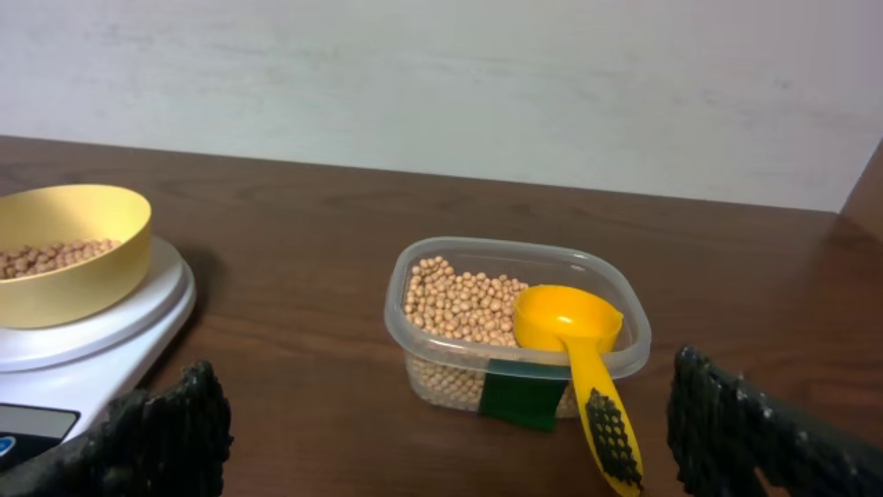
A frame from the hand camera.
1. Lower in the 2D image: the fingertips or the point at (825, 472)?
the point at (825, 472)
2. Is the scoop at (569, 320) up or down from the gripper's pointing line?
down
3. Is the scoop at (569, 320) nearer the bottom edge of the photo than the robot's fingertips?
no
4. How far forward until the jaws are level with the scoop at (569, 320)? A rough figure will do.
17 cm
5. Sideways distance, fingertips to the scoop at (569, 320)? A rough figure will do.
right: 8 cm
